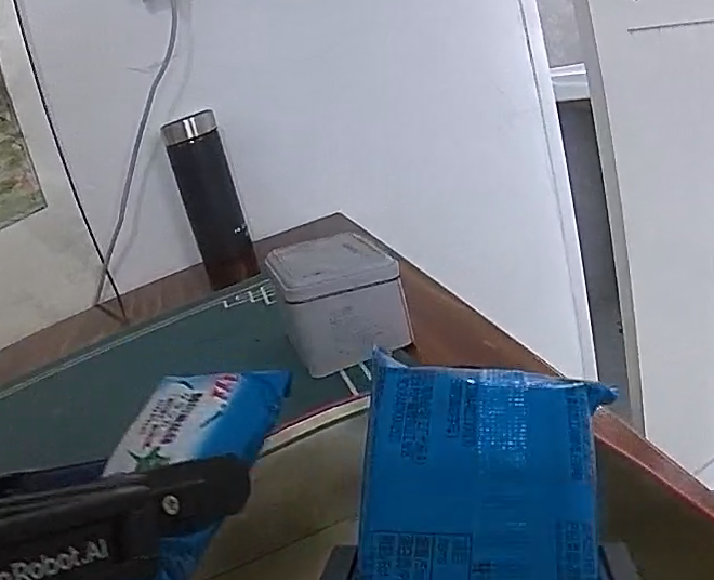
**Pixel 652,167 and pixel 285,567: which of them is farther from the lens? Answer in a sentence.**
Looking at pixel 652,167 and pixel 285,567, the one further back is pixel 652,167.

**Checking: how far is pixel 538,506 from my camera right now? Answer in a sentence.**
The range from the camera to pixel 538,506 is 100mm.

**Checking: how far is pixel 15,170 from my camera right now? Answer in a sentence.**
The z-distance from the camera to pixel 15,170 is 793mm.

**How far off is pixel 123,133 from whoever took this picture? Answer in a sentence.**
The estimated depth of pixel 123,133 from the camera is 820mm.

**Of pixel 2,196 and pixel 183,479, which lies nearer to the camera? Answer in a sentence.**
Depth-wise, of pixel 2,196 and pixel 183,479, the nearer is pixel 183,479.

